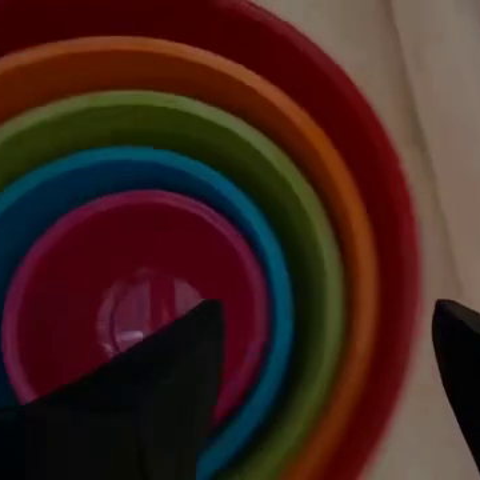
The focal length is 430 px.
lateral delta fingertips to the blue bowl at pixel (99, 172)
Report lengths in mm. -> Left: 100 mm
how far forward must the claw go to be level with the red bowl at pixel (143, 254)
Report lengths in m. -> 0.108 m
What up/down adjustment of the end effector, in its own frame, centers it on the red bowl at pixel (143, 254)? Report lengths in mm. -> Down: 27 mm
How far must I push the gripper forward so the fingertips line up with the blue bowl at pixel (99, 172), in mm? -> 109 mm
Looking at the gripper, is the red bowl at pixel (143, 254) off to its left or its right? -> Left
